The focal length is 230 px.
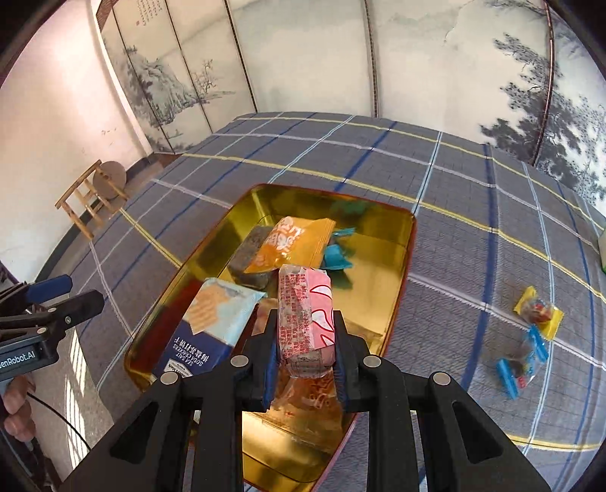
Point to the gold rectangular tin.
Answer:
(401, 273)

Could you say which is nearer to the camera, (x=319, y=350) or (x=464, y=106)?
(x=319, y=350)

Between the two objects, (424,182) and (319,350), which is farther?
(424,182)

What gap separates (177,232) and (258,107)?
2.456 ft

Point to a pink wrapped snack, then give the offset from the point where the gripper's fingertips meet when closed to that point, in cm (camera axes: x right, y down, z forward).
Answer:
[303, 318], offset (-0.1, -1.0, -3.1)

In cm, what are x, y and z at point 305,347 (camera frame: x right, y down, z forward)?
(0.1, 3.7, 9.0)

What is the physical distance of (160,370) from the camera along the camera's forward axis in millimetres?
150

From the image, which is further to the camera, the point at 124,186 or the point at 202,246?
the point at 124,186

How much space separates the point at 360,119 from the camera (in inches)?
17.89

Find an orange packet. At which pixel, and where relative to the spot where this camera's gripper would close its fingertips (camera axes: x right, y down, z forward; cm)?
(291, 242), offset (-1.1, -4.8, 5.7)

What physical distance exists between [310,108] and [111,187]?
4.111ft

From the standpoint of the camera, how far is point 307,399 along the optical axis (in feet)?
0.44

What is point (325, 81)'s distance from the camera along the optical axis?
1.910 feet

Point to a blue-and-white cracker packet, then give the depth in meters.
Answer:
(212, 325), 0.172 meters

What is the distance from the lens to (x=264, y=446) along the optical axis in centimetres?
13.1

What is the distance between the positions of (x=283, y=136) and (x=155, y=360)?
456 mm

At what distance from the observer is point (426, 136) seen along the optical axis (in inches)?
14.82

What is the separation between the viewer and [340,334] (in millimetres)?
94

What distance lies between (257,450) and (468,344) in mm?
192

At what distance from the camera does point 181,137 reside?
50.38 inches

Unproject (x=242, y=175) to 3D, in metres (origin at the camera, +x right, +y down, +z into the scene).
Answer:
(-0.104, -0.137, 0.367)
